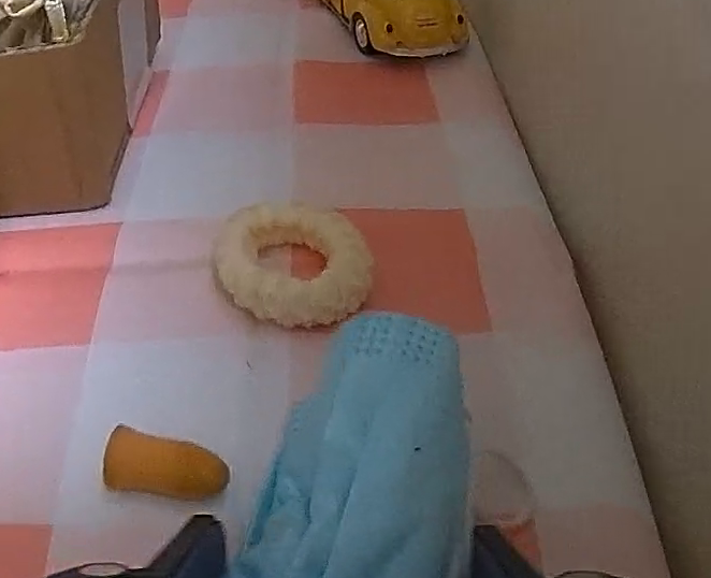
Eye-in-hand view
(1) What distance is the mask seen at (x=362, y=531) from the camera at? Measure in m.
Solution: I'd say 0.123 metres.
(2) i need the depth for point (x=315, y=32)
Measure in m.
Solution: Depth: 0.360 metres.
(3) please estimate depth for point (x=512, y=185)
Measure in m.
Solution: 0.269 metres or so.
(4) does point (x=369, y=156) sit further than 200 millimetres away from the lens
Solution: yes
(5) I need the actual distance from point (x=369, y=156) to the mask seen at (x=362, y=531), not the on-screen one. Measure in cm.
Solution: Around 17.9 centimetres, point to point.
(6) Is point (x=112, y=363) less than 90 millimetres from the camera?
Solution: no
